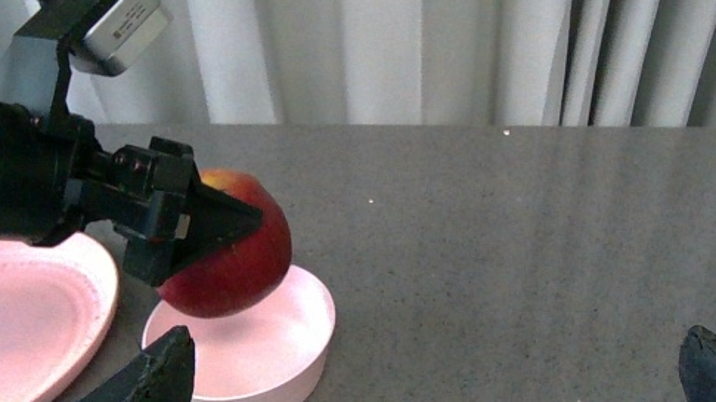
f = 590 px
Input: Which do the jaws come closer to, the apple seen at <235, 277> or the plate seen at <6, 336>?
Output: the apple
